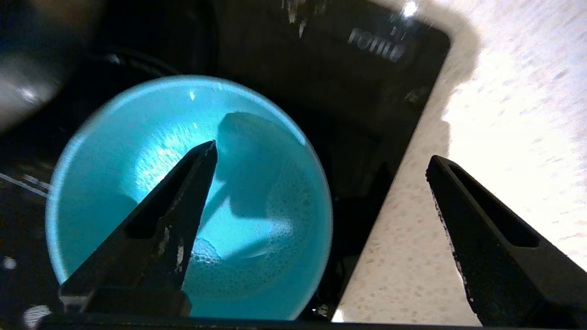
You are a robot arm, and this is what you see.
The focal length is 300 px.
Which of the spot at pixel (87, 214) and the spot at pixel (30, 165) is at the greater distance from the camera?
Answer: The spot at pixel (30, 165).
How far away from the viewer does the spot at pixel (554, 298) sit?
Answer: 0.063 m.
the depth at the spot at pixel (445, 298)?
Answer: 0.167 m.
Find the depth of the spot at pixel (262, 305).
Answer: 0.144 m.
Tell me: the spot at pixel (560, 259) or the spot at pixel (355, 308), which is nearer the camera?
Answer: The spot at pixel (560, 259).
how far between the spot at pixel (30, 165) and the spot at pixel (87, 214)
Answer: 0.064 m.
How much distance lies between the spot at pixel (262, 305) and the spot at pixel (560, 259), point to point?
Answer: 0.117 m.
